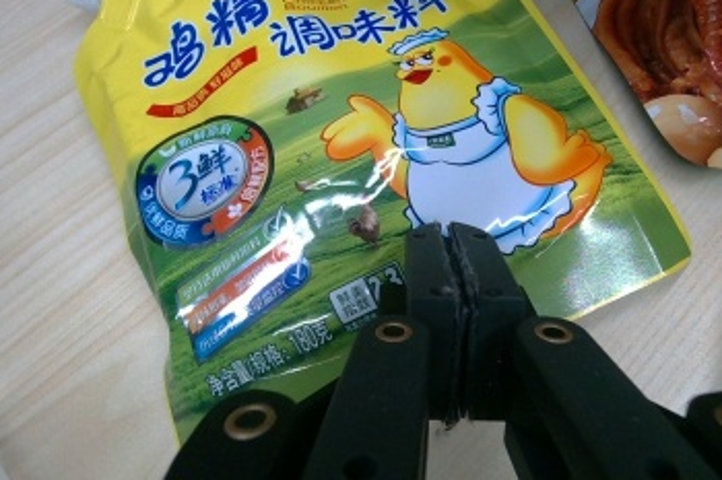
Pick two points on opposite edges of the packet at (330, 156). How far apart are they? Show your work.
True size ≈ 14.1 cm
Endpoints: (127, 219), (584, 78)
Size in pixels = √((584 - 127)² + (219 - 78)²) = 478 px
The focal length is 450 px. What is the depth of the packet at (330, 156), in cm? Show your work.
Distance = focal length × true size / size in pixels = 450 × 14.1 / 478 = 13.3 cm
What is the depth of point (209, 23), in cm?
14.9
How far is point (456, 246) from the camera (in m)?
0.090
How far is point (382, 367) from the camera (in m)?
0.062
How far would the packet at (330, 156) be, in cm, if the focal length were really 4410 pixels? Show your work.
Distance = focal length × true size / size in pixels = 4410 × 14.1 / 478 = 130.1 cm
